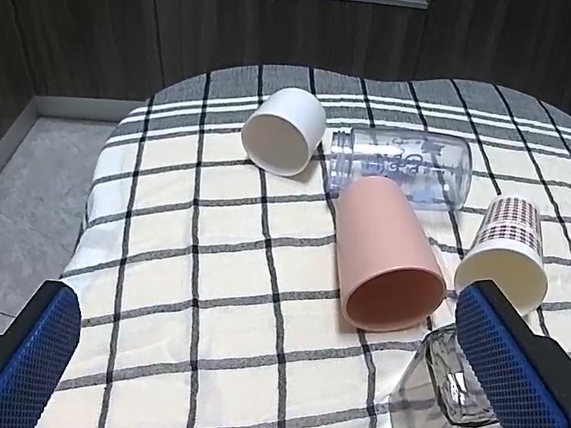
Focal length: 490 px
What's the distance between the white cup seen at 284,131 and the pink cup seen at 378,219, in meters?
0.132 m

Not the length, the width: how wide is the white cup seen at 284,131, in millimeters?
64 mm

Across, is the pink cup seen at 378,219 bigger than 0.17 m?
No

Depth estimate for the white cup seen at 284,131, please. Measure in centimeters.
44.3 cm

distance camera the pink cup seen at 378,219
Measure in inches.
13.8 in

